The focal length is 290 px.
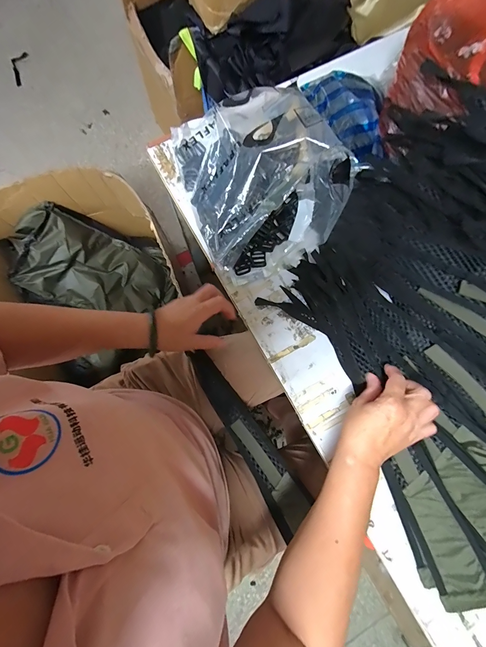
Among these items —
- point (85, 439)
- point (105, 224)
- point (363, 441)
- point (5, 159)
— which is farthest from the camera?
point (5, 159)

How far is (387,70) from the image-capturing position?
556 mm

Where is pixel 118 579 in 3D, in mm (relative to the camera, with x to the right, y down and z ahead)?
(-82, 168, 191)

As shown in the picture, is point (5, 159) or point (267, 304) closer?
point (267, 304)

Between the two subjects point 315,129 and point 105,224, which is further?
point 105,224

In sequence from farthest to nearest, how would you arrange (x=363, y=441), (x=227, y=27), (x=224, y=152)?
(x=227, y=27) > (x=224, y=152) > (x=363, y=441)

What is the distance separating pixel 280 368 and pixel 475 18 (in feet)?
1.855

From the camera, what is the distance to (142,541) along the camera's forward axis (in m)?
0.222

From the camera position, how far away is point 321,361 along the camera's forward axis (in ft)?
1.554

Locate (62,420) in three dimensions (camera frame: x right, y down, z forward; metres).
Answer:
(-0.140, 0.076, 0.228)

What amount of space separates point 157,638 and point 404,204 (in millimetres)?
545

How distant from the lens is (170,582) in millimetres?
217

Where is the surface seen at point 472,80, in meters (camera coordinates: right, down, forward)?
(0.319, -0.339, 0.407)

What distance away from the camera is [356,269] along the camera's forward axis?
18.48 inches

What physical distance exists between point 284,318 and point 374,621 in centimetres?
125.0

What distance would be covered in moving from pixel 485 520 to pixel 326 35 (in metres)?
0.990

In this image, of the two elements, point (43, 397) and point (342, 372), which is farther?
point (342, 372)

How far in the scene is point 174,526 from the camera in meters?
0.254

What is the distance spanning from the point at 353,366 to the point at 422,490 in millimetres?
194

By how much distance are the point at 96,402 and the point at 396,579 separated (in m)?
0.473

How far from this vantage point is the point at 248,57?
2.355 ft

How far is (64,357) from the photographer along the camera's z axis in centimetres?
37.4

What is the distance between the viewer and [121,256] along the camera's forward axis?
996mm
